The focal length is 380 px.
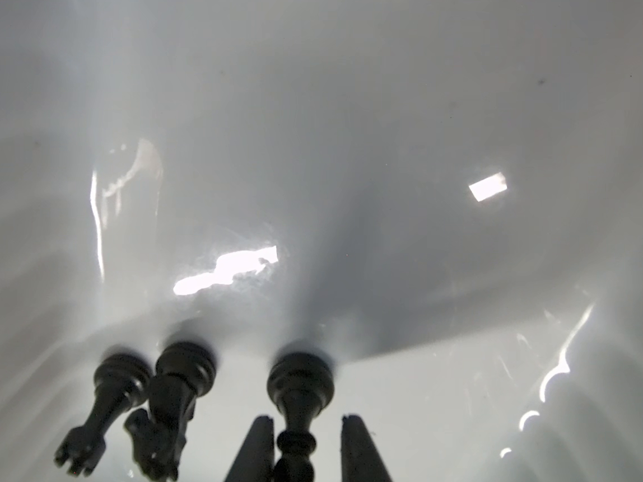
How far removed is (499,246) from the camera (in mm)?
95

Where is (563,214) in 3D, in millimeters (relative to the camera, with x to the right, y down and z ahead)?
(56, -6, 90)

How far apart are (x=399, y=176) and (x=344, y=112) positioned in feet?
0.062

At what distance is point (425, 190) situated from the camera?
89 mm

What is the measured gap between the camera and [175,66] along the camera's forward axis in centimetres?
7.8

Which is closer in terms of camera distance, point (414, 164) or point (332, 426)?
point (414, 164)

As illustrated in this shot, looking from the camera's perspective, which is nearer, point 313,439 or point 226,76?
point 226,76

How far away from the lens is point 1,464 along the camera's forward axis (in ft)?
0.334

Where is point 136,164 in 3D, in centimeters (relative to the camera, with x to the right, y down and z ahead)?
(-4.5, -1.8, 9.0)

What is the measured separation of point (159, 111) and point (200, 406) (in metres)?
0.095

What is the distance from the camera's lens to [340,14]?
72 millimetres

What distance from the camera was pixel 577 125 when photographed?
0.261 ft

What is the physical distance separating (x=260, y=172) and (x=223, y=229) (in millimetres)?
19

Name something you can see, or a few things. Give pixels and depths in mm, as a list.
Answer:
- white tray (363, 69): 76 mm
- black bishop (293, 452): 97 mm

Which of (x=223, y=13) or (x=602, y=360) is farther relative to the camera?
(x=602, y=360)

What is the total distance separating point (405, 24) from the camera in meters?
0.072

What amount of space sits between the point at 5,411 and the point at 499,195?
0.135 metres

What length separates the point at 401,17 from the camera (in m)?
0.072
